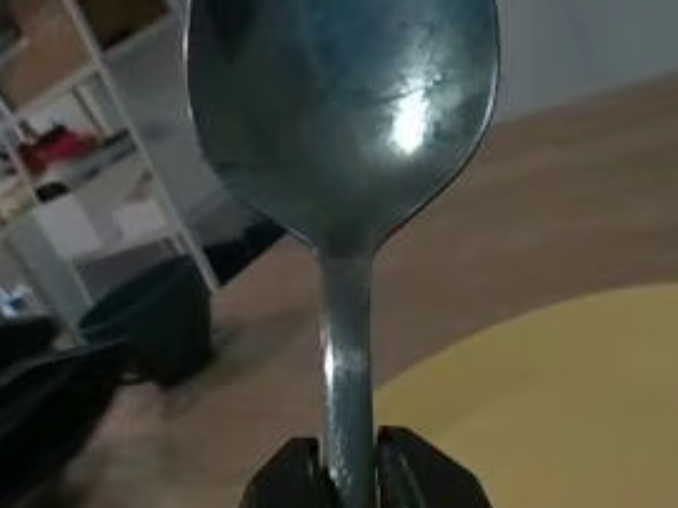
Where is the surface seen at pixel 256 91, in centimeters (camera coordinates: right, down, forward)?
(-1.0, -2.0, 12.6)

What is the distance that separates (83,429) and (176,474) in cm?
30.9

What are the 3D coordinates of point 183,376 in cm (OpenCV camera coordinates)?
(-10.3, 8.1, 65.8)

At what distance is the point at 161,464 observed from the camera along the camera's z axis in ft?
1.826

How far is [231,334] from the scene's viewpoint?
2.361ft

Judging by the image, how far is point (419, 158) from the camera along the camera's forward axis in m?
0.127

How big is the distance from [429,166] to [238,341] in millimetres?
583

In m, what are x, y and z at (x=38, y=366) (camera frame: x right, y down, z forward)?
(-0.069, 0.026, 0.227)

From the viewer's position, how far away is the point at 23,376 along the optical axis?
0.225 metres

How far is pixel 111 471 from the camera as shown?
58.2 cm

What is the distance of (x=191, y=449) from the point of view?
21.75 inches

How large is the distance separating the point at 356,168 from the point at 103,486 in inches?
19.05

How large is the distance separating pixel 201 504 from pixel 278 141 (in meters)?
0.383

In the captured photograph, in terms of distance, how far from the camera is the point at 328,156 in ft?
0.411

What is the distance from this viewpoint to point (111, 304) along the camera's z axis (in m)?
0.679

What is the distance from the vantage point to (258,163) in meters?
0.128
